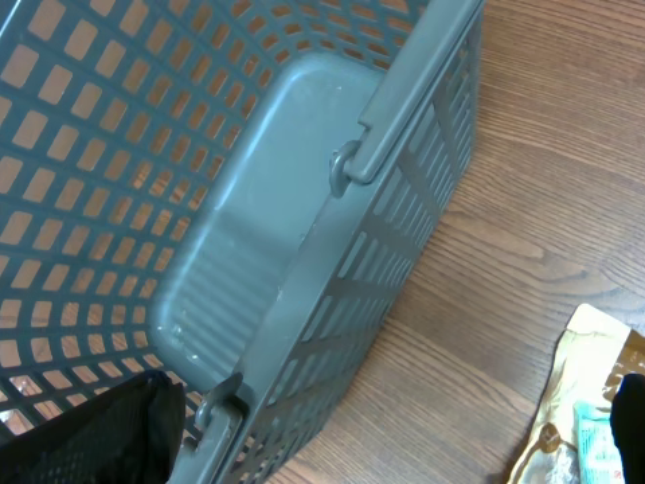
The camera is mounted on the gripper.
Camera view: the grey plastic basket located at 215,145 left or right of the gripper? Easy: left.
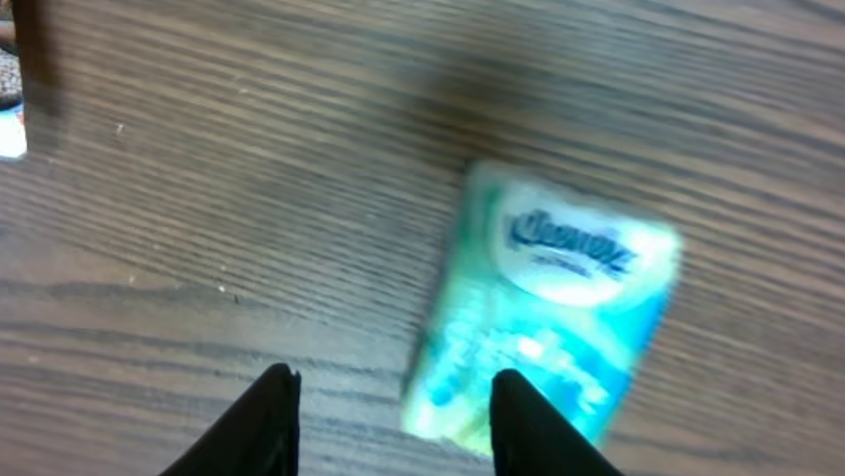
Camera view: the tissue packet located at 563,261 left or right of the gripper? Easy: right.
